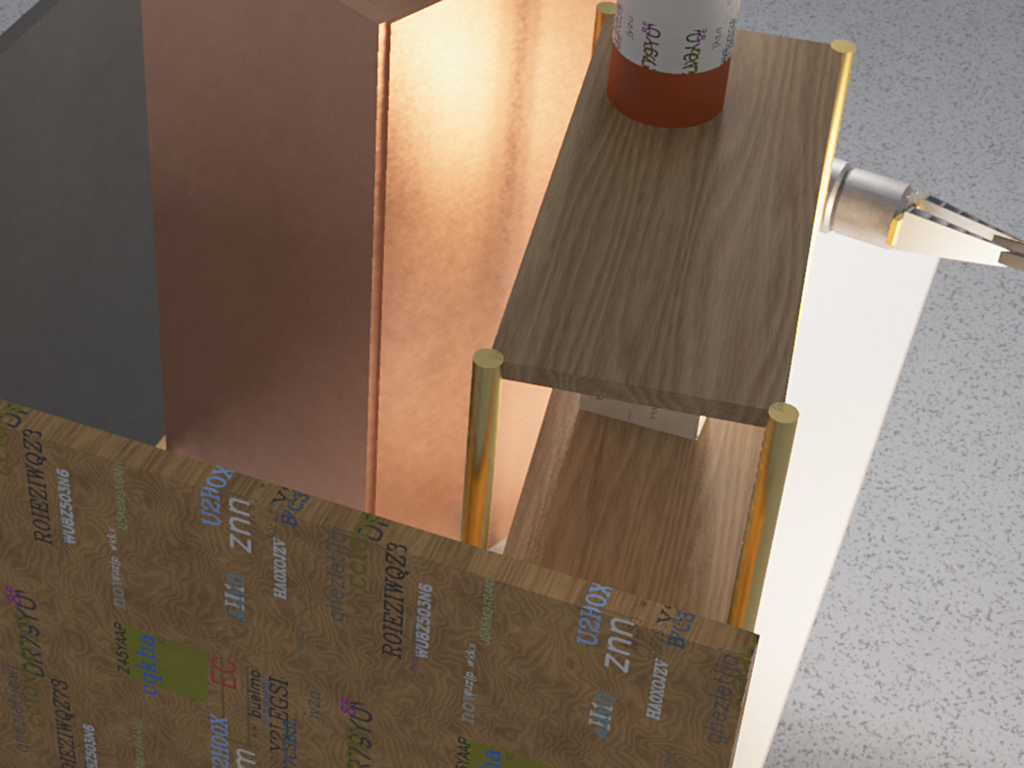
Weighing the spot at pixel <445, 279> against the spot at pixel <825, 135> for camera distance, the nearer is the spot at pixel <825, 135>.
Weighing the spot at pixel <975, 196> against the spot at pixel <399, 684> for camera distance, the nearer is the spot at pixel <399, 684>.
Weighing the spot at pixel <421, 474> against the spot at pixel <786, 22> for camera distance, the nearer is the spot at pixel <421, 474>.
In the real scene, the spot at pixel <687, 34> and the spot at pixel <399, 684> are separated by 1.4 ft, point to point.
The spot at pixel <687, 34> lies at roughly 4.1 ft from the camera.
Measured in 3D, the distance from the spot at pixel <975, 196> to the spot at pixel <825, 135> is 7.3 ft.
